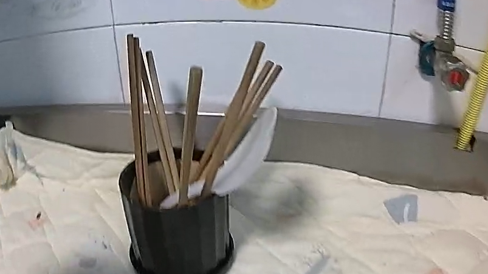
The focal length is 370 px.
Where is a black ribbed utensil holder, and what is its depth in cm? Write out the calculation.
Pixel: (180, 250)
Edges: (129, 230), (228, 218)
Size in the image = √((228 - 129)² + (230 - 218)²) = 100 px
Actual size ≈ 9.5 cm
Distance = focal length · actual size / size in the image = 370 · 9.5 / 100 = 35.1 cm
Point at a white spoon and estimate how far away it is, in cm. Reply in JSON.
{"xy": [251, 151], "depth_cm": 27.5}
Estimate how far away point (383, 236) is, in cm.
40.7
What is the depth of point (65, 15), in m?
0.42
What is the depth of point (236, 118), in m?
0.35
